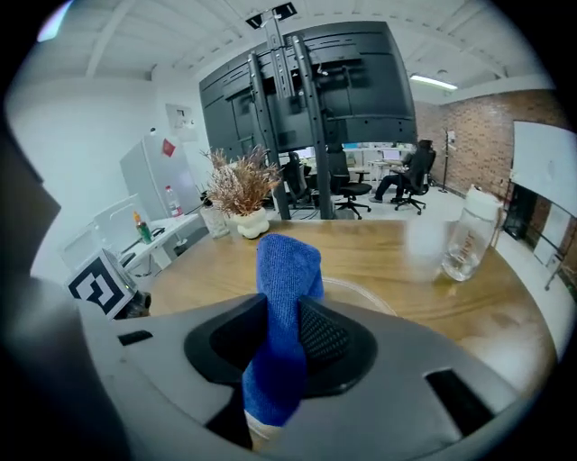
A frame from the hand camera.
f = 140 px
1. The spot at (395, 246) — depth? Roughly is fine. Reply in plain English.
From where the picture was taken, the spot at (395, 246) is about 276 mm away.
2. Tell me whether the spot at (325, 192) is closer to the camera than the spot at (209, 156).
no
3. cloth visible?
yes
